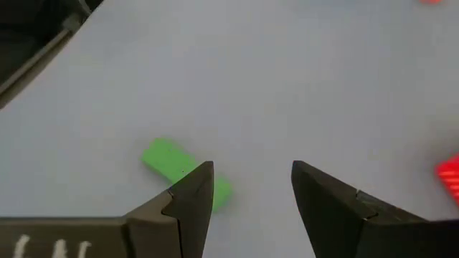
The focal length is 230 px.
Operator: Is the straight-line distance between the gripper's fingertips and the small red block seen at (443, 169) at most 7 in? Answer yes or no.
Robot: no
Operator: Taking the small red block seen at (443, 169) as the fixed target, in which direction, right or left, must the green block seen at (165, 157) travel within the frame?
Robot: right
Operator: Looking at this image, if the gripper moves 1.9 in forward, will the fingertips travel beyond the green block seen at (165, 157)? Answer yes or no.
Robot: no
